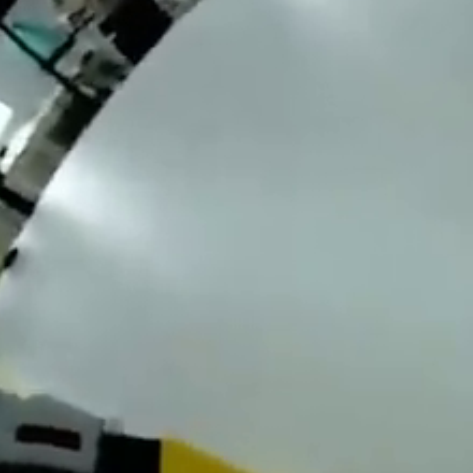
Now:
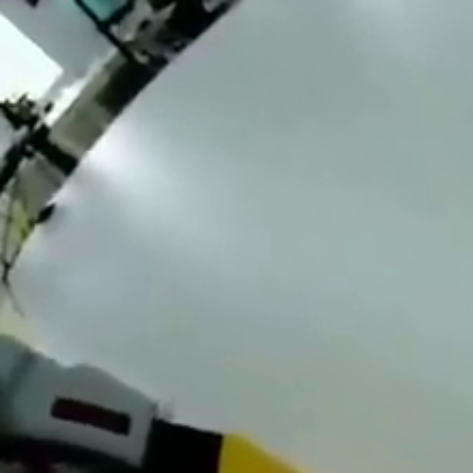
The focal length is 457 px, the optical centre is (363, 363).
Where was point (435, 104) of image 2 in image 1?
[363, 96]
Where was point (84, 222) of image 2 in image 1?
[47, 260]
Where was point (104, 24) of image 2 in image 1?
[48, 63]
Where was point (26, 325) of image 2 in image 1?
[2, 368]
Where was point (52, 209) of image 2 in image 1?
[16, 252]
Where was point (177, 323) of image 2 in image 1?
[141, 344]
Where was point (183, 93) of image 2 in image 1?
[129, 120]
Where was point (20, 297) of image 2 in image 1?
out of view
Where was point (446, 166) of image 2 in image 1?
[377, 154]
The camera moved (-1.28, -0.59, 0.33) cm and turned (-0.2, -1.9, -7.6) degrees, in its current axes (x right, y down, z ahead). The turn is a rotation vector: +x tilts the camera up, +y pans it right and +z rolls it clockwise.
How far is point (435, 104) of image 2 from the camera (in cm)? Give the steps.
In image 1: (363, 96)
Lens distortion: too large to triangulate
Estimated depth ≈ 23.1 cm
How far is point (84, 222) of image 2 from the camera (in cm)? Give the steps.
In image 1: (47, 260)
Lens distortion: too large to triangulate
Estimated depth ≈ 43.2 cm
